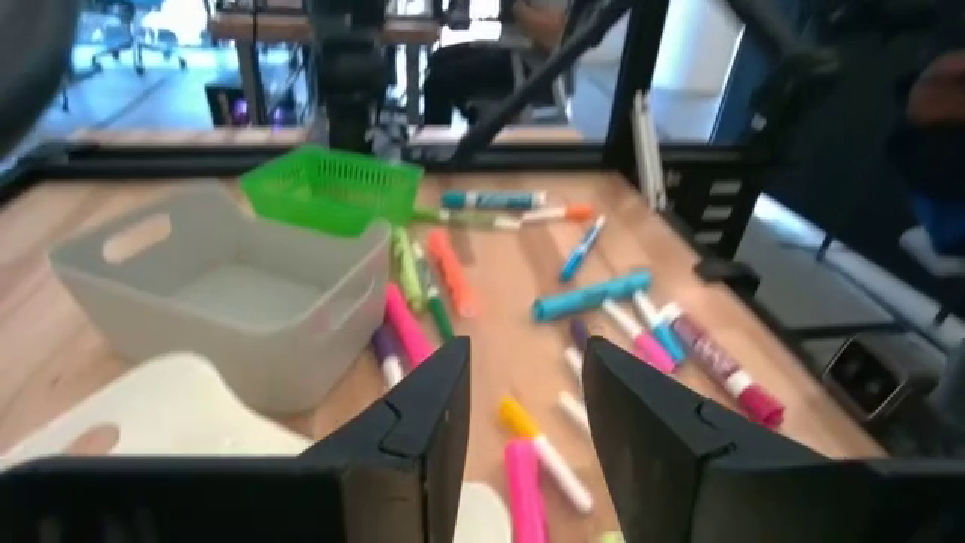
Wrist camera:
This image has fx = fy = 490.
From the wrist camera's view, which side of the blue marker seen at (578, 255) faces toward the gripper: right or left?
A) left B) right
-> A
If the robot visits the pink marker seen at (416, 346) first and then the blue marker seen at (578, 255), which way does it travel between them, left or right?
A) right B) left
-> A
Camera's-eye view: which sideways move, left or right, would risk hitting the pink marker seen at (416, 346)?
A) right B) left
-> B
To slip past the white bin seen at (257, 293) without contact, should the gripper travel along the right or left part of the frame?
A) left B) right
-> B
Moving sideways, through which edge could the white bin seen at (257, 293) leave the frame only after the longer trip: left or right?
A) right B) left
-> A
